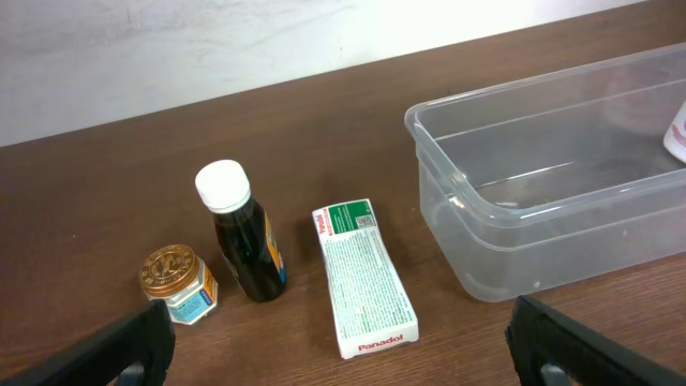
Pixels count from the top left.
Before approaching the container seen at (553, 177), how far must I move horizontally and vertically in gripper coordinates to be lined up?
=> Right: 20.1 cm; down: 5.9 cm.
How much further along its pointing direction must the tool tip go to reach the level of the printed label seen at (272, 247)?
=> 13.9 cm.
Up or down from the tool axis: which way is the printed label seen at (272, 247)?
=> Down.
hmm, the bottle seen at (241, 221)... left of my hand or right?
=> Left.
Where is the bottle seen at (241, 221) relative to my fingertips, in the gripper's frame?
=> Left: 6.4 cm; down: 4.1 cm; forward: 12.0 cm.
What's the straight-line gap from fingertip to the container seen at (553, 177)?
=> 31.4 cm.
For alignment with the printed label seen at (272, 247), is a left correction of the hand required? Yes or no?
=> Yes.
